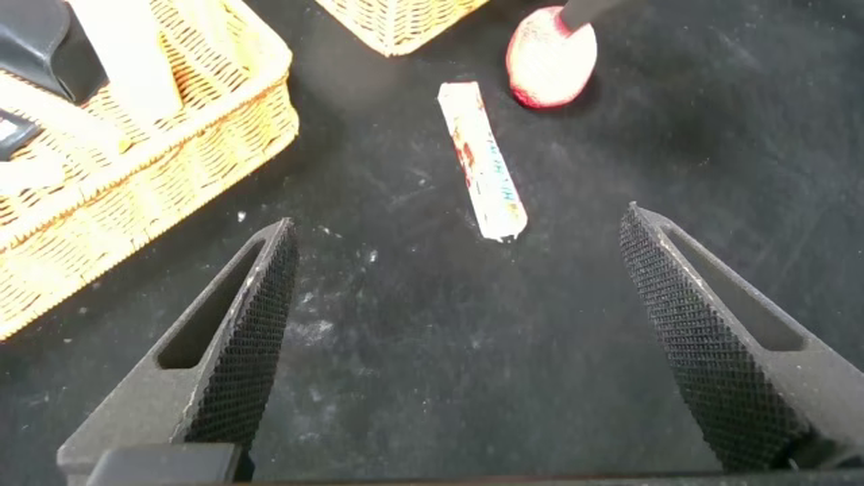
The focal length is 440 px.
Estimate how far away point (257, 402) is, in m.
0.09
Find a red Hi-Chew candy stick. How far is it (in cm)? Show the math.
Location: (482, 154)
Edge pixels: (461, 166), (500, 154)
Apparent span = √((500 - 461)² + (166 - 154)²) = 41 px
Actual span ≈ 2.9 cm
Distance from the camera = focal length · actual span / apparent span = 440 · 2.9 / 41 = 31.1 cm
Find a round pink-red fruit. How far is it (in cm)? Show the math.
Location: (552, 57)
Edge pixels: (505, 57), (597, 57)
Apparent span = 597 - 505 = 92 px
Actual span ≈ 6.8 cm
Distance from the camera = focal length · actual span / apparent span = 440 · 6.8 / 92 = 32.5 cm
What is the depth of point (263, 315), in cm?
9.6
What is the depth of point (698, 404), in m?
0.09
